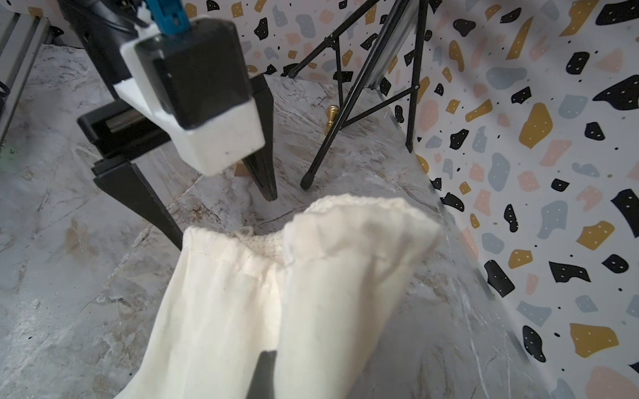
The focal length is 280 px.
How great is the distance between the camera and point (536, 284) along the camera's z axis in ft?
1.593

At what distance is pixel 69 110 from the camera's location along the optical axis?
15.11 inches

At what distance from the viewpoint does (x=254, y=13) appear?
582 millimetres

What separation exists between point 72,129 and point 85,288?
0.234m

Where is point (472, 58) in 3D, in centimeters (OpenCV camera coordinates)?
(27.9, -24.3, 57.1)

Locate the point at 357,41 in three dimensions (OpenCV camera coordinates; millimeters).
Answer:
(87, -358, 711)

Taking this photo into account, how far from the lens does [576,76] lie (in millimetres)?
449

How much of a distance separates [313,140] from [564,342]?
48.3cm

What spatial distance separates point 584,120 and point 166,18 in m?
0.545

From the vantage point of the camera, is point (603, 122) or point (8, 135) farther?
point (603, 122)

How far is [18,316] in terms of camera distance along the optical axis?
24.1 cm

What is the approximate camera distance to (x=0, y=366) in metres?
0.219

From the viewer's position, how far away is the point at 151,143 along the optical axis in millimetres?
161

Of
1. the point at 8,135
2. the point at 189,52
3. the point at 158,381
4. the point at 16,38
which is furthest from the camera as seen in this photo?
the point at 16,38

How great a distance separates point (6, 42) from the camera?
1.320 ft

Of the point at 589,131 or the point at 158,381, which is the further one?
the point at 589,131

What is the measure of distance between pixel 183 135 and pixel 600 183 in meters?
0.533

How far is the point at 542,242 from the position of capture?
0.480 meters

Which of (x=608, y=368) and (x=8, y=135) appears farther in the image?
(x=608, y=368)

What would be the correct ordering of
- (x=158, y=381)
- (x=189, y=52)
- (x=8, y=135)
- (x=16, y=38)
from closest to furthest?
(x=189, y=52)
(x=158, y=381)
(x=8, y=135)
(x=16, y=38)

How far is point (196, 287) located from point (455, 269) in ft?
1.562

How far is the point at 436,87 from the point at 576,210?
1.063 feet

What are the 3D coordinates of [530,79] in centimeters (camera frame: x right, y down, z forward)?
(32.5, -17.5, 49.4)
